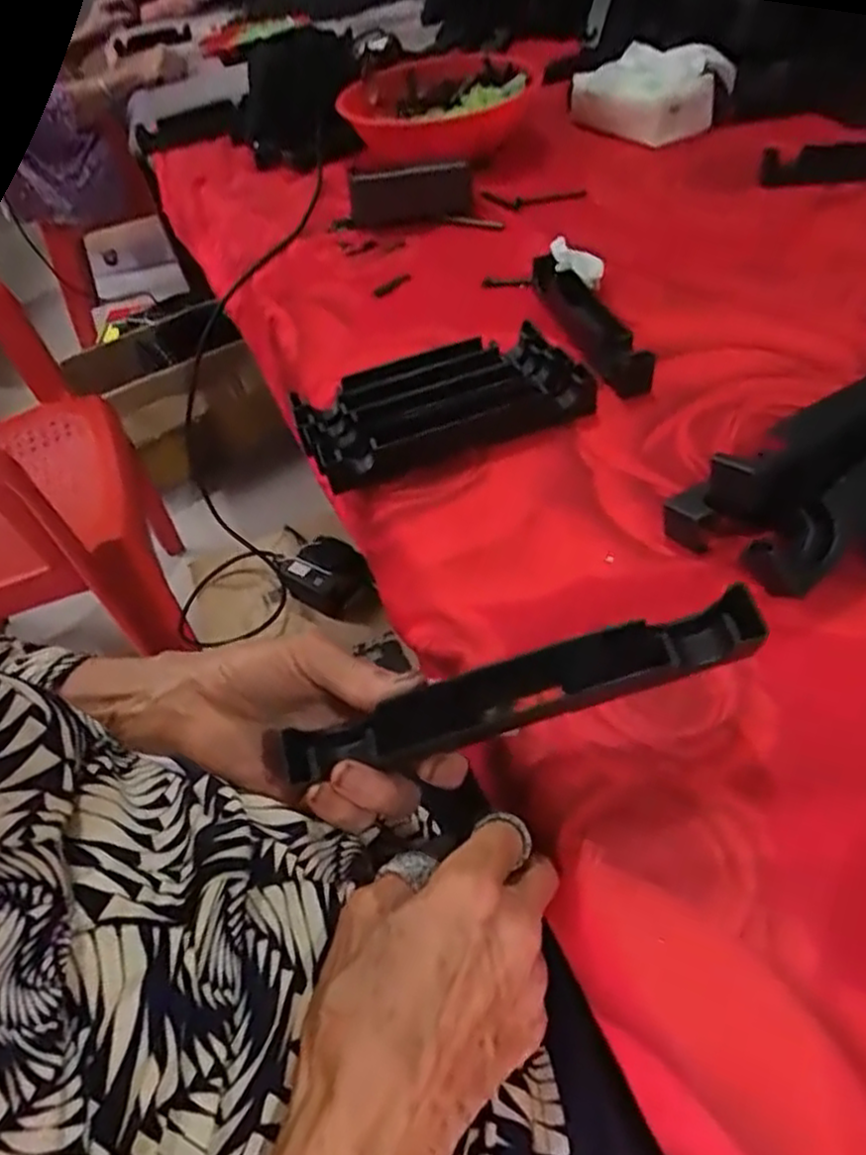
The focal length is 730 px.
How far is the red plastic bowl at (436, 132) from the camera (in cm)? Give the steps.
Edges: (335, 106), (530, 104)
Real size ≈ 22.2 cm
Size in the image = √((530 - 335)² + (106 - 104)²) = 195 px
Distance = focal length × real size / size in the image = 730 × 22.2 / 195 = 83.1 cm
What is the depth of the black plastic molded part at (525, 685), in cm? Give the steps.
Edges: (285, 771), (759, 614)
Real size ≈ 20.3 cm
Size in the image = √((759 - 285)² + (771 - 614)²) = 499 px
Distance = focal length × real size / size in the image = 730 × 20.3 / 499 = 29.7 cm
